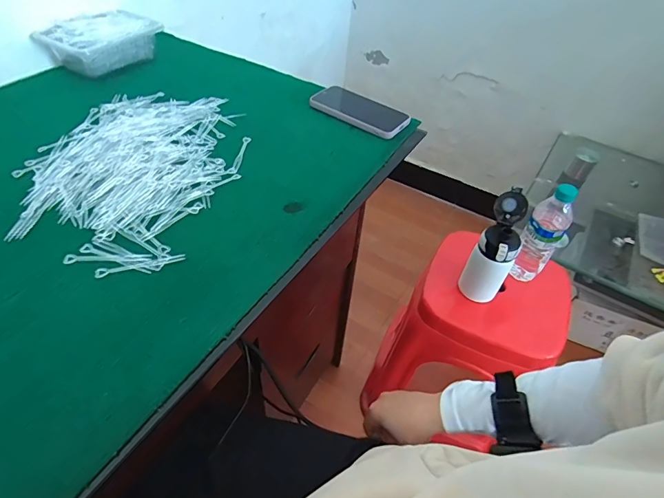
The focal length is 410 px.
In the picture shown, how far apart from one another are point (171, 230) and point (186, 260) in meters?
0.051

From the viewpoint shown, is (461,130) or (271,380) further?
(461,130)

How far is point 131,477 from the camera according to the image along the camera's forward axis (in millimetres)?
410

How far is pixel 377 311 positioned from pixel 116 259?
95.0 cm

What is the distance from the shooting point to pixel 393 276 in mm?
1410

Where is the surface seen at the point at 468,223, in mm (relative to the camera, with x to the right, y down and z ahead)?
(518, -96, 1552)

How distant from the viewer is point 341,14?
1355mm

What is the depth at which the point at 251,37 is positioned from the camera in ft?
3.668

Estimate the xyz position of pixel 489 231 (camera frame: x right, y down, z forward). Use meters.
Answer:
(0.282, -0.031, 0.729)

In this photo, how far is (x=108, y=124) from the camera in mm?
566

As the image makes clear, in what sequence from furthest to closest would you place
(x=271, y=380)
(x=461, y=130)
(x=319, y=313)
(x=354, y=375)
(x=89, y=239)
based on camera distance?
(x=461, y=130), (x=354, y=375), (x=319, y=313), (x=271, y=380), (x=89, y=239)

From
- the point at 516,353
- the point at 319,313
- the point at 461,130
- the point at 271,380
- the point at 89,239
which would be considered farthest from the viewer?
the point at 461,130

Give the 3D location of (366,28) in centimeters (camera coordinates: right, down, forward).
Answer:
(12.1, -76.9, 141.9)

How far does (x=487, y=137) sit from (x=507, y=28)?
0.435m

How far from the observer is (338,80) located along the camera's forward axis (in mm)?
1453

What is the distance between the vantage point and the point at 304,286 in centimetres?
85.2

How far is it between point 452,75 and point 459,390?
3.946 ft

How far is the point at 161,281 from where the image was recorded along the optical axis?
414 millimetres

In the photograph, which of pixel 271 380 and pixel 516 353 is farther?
pixel 516 353

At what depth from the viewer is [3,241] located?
42.8 centimetres

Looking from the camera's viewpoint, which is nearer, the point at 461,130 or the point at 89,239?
the point at 89,239

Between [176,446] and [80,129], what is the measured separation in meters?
0.440

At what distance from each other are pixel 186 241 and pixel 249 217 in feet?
0.265
